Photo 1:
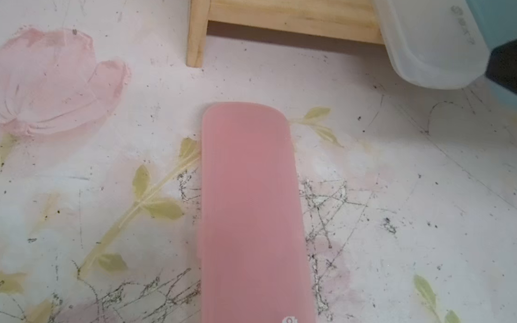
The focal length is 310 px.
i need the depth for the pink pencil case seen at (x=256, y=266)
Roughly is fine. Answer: 0.21m
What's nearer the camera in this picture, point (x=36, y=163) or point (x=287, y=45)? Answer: point (x=36, y=163)
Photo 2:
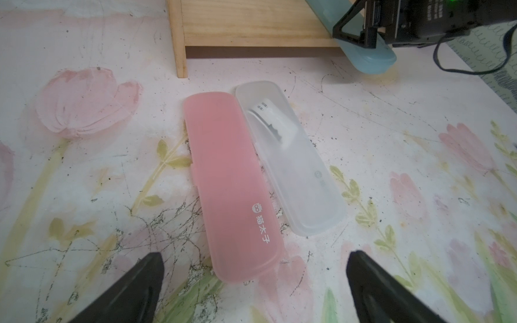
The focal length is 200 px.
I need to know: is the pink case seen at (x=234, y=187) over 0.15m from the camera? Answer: yes
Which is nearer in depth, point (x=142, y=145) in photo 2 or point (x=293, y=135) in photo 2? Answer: point (x=142, y=145) in photo 2
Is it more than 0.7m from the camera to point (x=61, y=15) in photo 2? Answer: no
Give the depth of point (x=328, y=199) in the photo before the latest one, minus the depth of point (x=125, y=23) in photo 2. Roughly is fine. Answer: -0.04m
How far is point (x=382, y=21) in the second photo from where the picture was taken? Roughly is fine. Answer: 0.23m
